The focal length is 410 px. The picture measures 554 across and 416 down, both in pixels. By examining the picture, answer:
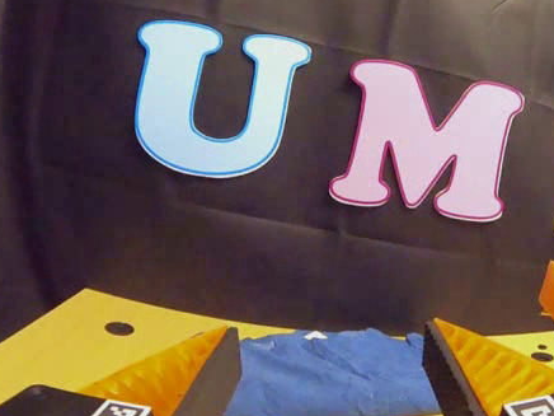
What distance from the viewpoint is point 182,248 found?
2.533 ft

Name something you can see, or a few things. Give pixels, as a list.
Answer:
- single folded blue garment [328,375]

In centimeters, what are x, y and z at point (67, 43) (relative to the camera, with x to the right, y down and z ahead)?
(-43.9, -35.6, 68.4)

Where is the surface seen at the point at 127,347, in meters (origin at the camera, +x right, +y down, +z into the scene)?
(-0.239, 0.255, 0.581)

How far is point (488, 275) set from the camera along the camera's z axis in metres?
0.781

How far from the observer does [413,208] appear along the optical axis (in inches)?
29.82

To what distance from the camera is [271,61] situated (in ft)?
2.325

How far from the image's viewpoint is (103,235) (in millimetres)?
765

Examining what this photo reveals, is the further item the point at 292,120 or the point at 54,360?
the point at 292,120

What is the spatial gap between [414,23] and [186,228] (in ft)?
2.111

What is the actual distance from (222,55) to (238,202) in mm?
315

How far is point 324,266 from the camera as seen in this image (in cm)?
78.5

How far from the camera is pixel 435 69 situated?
0.712m

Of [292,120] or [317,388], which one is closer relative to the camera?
[317,388]

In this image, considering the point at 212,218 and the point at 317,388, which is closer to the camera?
the point at 317,388

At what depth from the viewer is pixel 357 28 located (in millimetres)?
702

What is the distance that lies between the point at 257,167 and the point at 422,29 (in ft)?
1.489

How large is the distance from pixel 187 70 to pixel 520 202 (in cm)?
74.4
